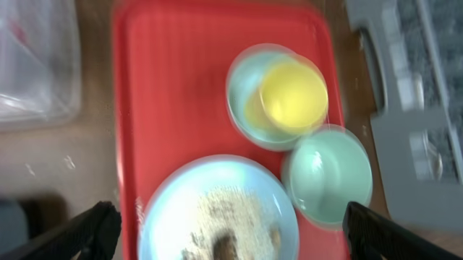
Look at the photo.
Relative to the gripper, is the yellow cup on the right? Yes
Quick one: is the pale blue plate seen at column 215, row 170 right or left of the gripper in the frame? Left
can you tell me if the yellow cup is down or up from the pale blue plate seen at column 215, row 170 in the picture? Up
